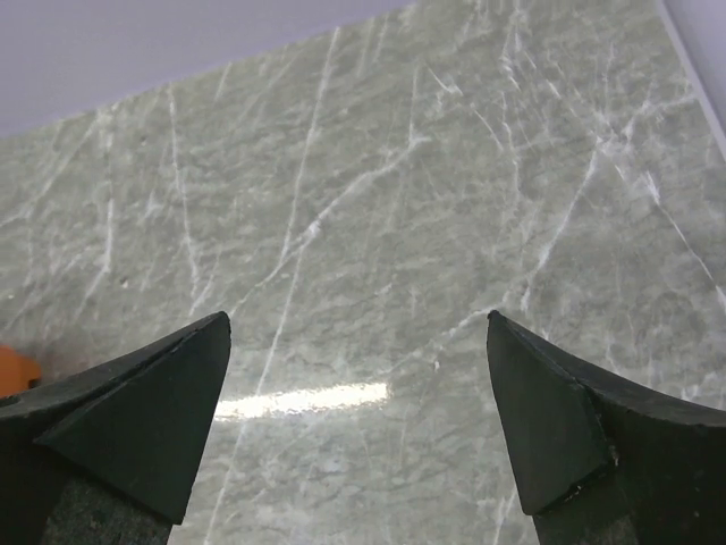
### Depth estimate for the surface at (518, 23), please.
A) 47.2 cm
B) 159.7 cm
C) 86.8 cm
A

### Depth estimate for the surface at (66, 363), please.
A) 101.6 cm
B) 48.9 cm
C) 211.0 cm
B

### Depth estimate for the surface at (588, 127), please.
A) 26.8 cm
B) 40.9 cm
B

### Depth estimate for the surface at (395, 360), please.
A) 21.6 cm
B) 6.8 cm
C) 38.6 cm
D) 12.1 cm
C

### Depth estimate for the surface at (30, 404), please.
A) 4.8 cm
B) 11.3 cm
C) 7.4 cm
C

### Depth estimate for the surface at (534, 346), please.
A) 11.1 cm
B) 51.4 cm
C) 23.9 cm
A

